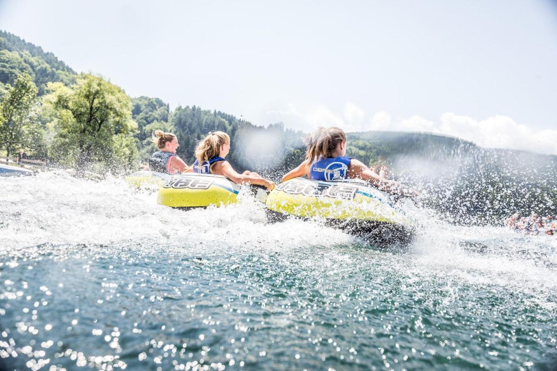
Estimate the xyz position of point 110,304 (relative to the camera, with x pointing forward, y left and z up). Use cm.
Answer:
(204, 110, -78)

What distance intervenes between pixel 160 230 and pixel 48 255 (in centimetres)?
173

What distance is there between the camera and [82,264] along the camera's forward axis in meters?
2.68

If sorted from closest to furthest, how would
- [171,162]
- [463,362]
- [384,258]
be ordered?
[463,362]
[384,258]
[171,162]

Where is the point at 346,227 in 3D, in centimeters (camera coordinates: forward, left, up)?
(553, -120, -75)

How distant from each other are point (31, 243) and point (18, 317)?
157 cm

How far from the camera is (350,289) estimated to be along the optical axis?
2775 mm

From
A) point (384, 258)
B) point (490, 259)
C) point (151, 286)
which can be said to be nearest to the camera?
point (151, 286)

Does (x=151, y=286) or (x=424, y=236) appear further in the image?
(x=424, y=236)

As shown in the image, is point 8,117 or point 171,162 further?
point 8,117

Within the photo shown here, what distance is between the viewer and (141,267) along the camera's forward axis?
280 cm

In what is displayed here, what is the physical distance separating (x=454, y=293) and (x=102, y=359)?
9.74ft

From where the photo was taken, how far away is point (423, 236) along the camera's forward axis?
583 cm

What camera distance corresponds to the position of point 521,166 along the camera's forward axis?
70438 mm

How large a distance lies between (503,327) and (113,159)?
3454 centimetres

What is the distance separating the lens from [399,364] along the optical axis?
5.62 ft

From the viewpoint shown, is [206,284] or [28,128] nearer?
[206,284]

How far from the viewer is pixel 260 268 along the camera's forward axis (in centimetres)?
317

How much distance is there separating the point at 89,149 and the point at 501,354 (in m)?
33.2

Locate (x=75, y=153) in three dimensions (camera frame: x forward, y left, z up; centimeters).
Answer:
(2883, 1878, 294)

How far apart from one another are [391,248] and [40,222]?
5193 mm

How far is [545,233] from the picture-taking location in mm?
15680

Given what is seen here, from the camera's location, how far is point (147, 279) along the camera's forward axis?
99.9 inches
